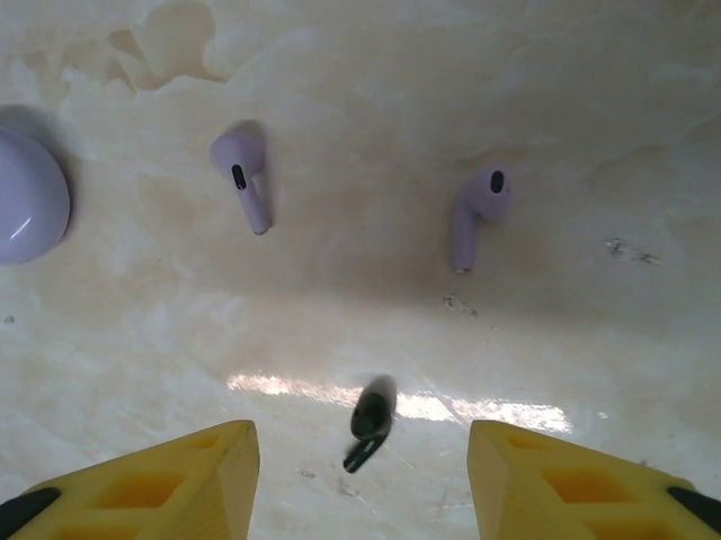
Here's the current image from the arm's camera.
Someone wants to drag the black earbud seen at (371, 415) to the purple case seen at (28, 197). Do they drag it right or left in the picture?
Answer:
Left.
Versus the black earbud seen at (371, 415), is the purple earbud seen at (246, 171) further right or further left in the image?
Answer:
Left.
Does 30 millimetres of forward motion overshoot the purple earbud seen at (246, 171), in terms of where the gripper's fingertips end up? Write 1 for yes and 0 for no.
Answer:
0
